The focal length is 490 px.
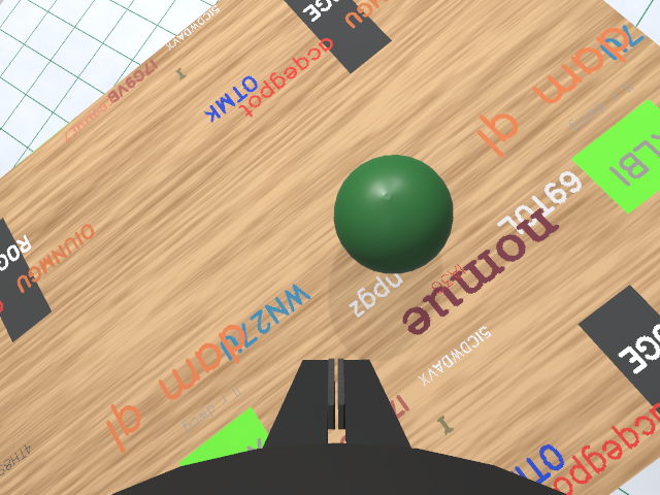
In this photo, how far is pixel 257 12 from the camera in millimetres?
363

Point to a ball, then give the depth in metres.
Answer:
[393, 213], 0.241 metres

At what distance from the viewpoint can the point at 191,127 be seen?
35.3 cm

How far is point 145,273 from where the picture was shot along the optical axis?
33.6 cm

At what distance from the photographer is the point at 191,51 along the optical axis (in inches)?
14.48

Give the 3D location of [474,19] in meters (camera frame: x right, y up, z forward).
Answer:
(0.097, 0.153, 0.326)

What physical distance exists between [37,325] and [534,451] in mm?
334

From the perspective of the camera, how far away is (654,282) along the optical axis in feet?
0.886

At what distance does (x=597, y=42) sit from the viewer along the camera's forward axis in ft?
1.001

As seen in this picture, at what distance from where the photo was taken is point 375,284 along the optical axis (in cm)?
30.2

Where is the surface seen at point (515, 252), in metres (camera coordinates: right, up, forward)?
(0.110, -0.003, 0.289)

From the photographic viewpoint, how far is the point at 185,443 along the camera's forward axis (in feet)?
1.000

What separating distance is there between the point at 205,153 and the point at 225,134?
0.019 m

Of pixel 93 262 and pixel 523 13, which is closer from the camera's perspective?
pixel 523 13

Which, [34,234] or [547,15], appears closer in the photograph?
[547,15]

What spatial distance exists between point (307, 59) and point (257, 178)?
9.4 centimetres

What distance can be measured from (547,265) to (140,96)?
0.310m

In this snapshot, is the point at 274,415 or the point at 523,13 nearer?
the point at 274,415
